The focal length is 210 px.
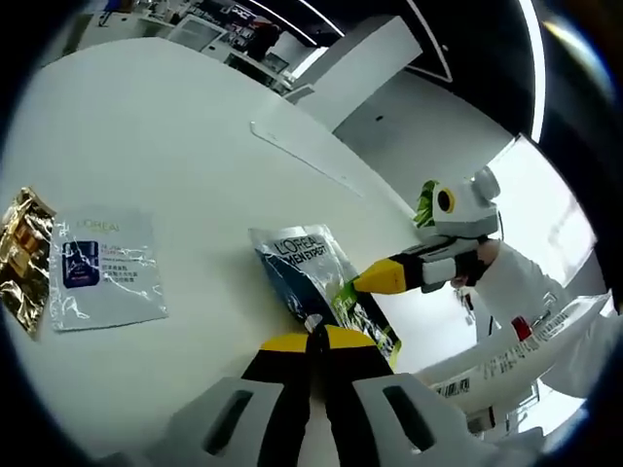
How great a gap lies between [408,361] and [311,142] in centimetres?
47.9

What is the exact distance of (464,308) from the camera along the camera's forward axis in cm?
84.4

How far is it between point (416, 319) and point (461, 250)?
0.162 m

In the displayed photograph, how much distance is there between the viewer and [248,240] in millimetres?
142

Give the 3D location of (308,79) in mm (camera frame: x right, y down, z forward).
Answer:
(-99, -2114, 2261)

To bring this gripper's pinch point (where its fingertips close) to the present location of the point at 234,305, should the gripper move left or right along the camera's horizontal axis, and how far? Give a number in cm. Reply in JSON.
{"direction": "left", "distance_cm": 4.2}

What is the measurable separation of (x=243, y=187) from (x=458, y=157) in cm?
280.3

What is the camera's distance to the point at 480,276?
0.576 ft

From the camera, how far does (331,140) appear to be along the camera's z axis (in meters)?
0.727

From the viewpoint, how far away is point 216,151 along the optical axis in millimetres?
177

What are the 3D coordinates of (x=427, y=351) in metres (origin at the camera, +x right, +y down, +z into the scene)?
(0.165, 0.175, 0.233)

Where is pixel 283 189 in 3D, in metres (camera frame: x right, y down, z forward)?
(-0.035, -0.049, 0.225)

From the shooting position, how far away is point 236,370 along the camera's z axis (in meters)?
0.079

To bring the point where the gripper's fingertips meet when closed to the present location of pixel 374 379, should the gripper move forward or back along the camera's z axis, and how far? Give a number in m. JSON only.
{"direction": "back", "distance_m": 0.070}

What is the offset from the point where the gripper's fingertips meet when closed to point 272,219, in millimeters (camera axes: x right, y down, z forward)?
(-35, -62, 51)

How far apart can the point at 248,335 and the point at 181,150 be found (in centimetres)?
15.6

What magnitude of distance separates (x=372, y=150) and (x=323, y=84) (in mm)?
1248

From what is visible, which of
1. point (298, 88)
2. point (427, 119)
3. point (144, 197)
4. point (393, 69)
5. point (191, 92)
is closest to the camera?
point (144, 197)

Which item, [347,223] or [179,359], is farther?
[347,223]

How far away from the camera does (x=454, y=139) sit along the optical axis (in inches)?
82.07

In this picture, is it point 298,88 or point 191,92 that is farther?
point 298,88

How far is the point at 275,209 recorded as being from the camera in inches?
7.45

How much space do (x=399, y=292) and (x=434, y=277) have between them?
0.115 feet

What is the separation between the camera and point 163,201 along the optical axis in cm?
10.4

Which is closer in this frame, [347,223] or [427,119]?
[347,223]

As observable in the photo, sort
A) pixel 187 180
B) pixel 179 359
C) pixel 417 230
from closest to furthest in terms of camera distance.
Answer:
pixel 179 359 → pixel 187 180 → pixel 417 230

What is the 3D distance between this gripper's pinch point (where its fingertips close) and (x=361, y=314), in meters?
0.052
